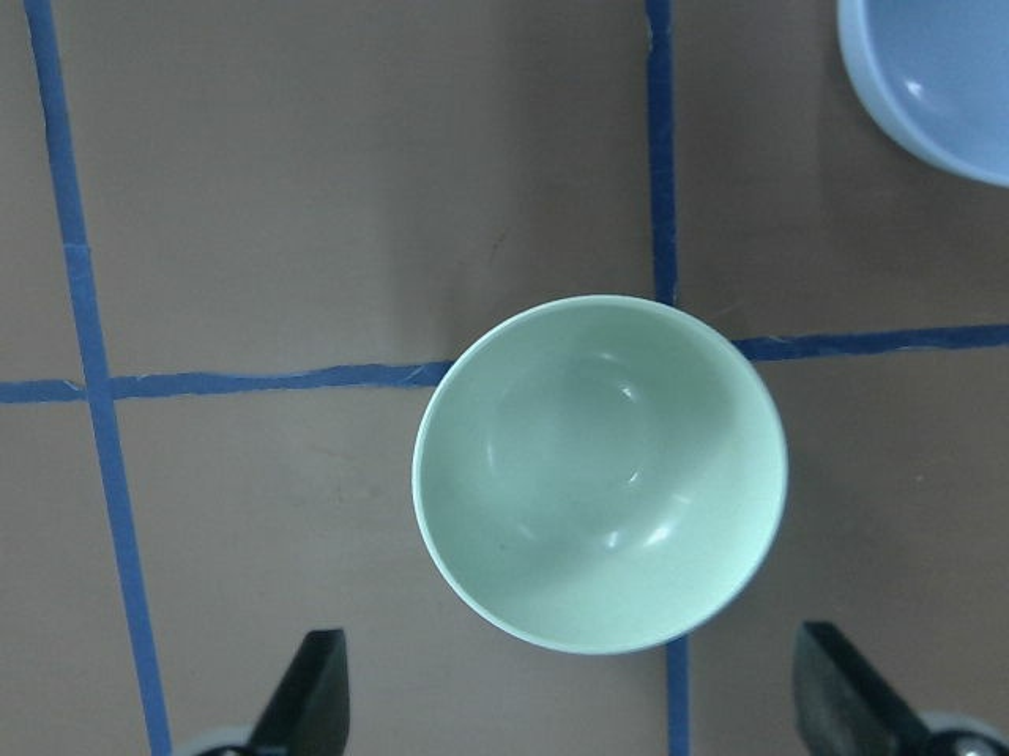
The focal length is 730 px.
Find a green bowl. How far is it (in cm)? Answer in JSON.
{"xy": [601, 457], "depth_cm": 30.6}
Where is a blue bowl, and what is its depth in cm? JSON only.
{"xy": [926, 62], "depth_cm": 27.9}
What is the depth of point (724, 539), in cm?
28.1
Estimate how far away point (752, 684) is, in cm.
33.9
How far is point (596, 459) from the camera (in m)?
0.305
